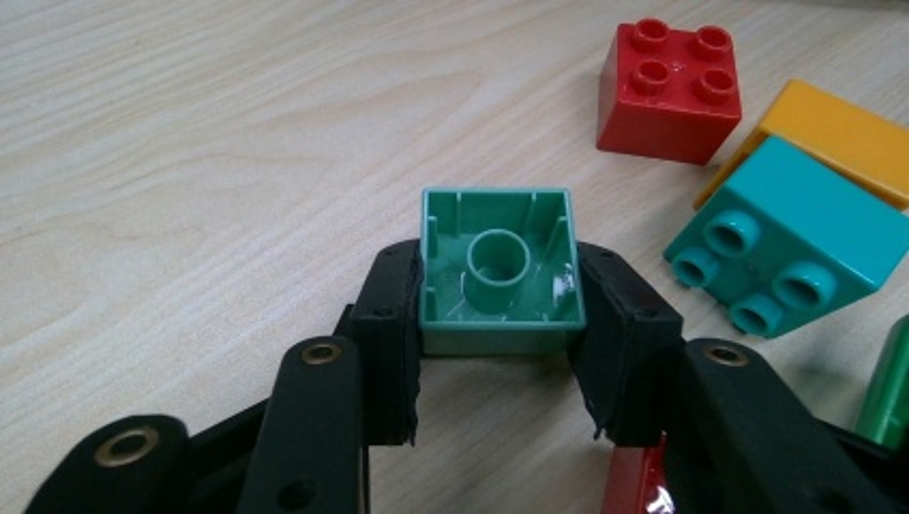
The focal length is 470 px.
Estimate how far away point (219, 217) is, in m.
0.126
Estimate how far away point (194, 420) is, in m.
0.103
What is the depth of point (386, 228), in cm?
12.4
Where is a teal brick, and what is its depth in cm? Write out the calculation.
Pixel: (790, 247)
Opposite edges: (731, 321), (844, 181)
Span in pixels = sqrt((844 - 731)**2 + (321 - 181)**2) = 180 px
Actual span ~ 3.6 cm
Distance from the camera = focal length * actual span / span in pixels = 470 * 3.6 / 180 = 9.4 cm
